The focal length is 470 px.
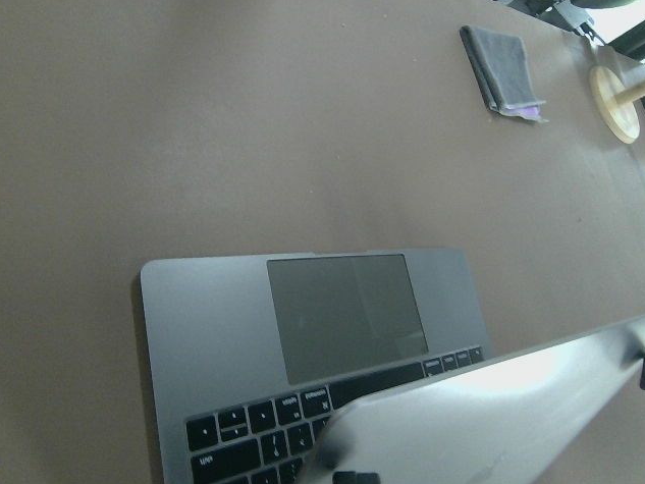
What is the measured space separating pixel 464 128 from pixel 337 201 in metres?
0.23

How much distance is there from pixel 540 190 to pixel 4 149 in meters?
0.57

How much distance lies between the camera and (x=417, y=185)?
0.46 metres

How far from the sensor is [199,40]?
364 millimetres

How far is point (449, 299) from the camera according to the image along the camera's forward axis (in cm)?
42.8

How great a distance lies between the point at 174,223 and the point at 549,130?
1.892 ft

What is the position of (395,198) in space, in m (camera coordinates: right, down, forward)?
(0.068, -0.041, 0.440)

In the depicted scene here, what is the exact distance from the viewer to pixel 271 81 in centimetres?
39.5

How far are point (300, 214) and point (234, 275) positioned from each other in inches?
3.23

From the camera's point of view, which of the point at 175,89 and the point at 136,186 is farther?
the point at 175,89

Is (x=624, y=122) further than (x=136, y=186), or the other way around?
(x=624, y=122)

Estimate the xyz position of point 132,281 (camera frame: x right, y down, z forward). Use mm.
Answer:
(-112, 24, 281)

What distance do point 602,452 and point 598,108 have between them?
1.896 ft

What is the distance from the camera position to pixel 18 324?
24.2 cm

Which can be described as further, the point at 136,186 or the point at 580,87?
the point at 580,87

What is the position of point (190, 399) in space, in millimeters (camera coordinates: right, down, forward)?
(-76, 91, 272)

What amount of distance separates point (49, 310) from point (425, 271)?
0.952 ft

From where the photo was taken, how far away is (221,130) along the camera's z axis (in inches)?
13.81

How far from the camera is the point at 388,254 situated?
399 millimetres

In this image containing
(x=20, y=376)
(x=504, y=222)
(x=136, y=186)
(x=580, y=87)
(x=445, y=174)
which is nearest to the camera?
(x=20, y=376)

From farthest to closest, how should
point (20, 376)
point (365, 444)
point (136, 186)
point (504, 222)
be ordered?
1. point (504, 222)
2. point (136, 186)
3. point (20, 376)
4. point (365, 444)

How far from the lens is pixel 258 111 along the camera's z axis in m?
0.38

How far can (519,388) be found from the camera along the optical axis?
8.32 inches
